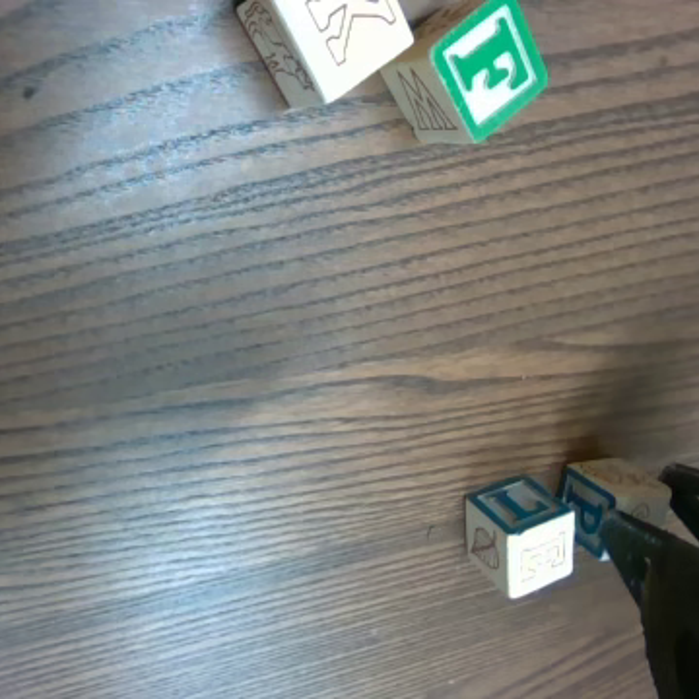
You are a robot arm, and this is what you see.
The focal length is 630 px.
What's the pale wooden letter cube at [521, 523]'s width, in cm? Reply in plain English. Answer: In reality, the pale wooden letter cube at [521, 523] is 4.3 centimeters wide.
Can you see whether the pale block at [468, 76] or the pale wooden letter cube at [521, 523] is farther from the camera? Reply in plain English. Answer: Comparing the pale block at [468, 76] with the pale wooden letter cube at [521, 523], the object at greater depth is the pale wooden letter cube.
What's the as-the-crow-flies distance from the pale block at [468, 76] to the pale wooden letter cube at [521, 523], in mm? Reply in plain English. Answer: In the real scene, the pale block at [468, 76] and the pale wooden letter cube at [521, 523] are separated by 157 millimeters, point to point.
